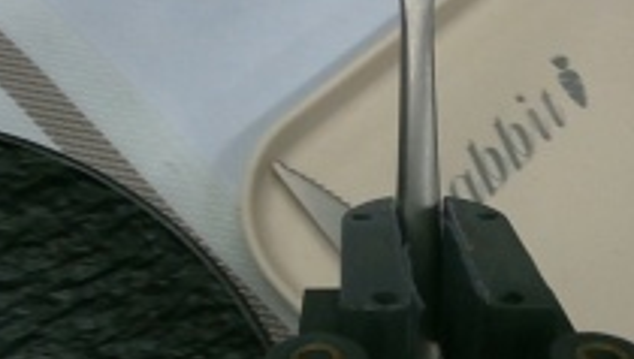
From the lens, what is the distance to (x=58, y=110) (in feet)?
0.642

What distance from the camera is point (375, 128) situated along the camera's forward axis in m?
0.204

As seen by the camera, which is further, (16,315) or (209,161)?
(209,161)

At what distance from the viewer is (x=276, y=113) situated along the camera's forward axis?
0.205 meters

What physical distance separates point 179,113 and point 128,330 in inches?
2.78

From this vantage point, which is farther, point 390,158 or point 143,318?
point 390,158

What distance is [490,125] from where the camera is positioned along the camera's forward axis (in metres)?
0.211

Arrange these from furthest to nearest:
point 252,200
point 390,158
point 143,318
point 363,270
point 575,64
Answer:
point 575,64 > point 390,158 > point 252,200 > point 143,318 > point 363,270

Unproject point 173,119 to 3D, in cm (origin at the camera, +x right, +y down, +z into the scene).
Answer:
(-4.2, -1.8, 20.0)

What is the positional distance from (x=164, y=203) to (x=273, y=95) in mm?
48

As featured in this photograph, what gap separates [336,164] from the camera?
0.197 metres

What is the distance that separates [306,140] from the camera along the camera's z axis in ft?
0.649

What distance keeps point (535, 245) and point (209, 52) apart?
0.118 meters

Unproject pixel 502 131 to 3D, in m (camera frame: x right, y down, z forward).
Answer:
(0.061, -0.016, 0.210)

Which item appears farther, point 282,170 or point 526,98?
point 526,98

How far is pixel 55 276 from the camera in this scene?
0.160 metres

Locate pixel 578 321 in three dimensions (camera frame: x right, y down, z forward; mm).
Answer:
(78, 42, 189)

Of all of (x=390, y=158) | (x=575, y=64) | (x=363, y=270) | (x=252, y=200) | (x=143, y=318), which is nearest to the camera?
(x=363, y=270)

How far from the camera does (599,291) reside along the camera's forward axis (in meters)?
0.194

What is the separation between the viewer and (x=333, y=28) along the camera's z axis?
220mm

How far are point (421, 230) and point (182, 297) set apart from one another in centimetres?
8.2

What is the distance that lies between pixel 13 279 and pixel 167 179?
49 mm

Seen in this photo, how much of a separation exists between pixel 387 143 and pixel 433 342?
0.116m
